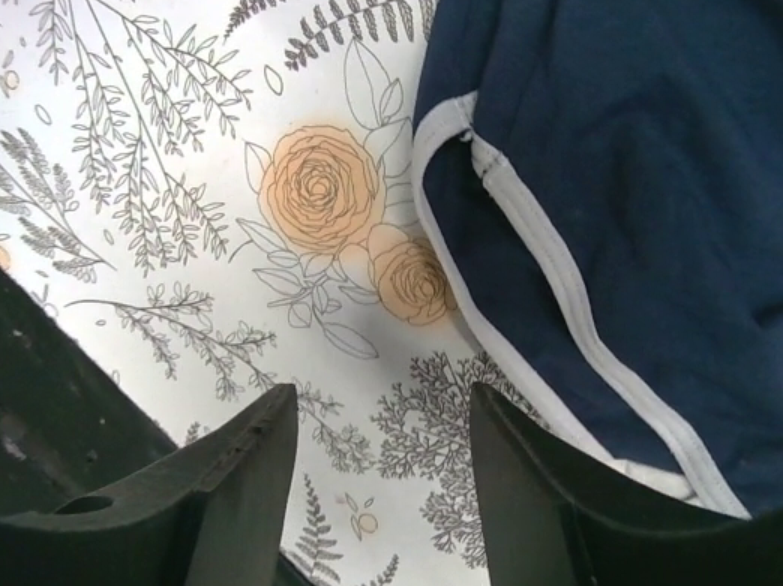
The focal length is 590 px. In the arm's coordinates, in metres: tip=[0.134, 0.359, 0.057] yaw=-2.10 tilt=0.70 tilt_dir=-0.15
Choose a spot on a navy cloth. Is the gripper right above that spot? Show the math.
Navy cloth: at (675, 102)
Going straight down, the gripper lands at: (422, 354)
Error right in the picture ≈ 0.065 m
Error up in the picture ≈ 0.073 m
Picture right, in the arm's axes = (cos(yaw), sin(yaw)) = (cos(-2.10), sin(-2.10)) = (-0.505, -0.863)
Picture up, in the arm's axes = (-sin(yaw), cos(yaw)) = (0.863, -0.505)
Move = error right × picture right + error up × picture up = 0.065 × (-0.505, -0.863) + 0.073 × (0.863, -0.505) = (0.030, -0.093) m
Goal = tip + move = (0.134, 0.359) + (0.030, -0.093) = (0.164, 0.266) m
Distance to move = √(0.030² + (-0.093)²) = 0.098 m
Lined up (within 0.02 m)? 0.098 ≥ 0.02, so no
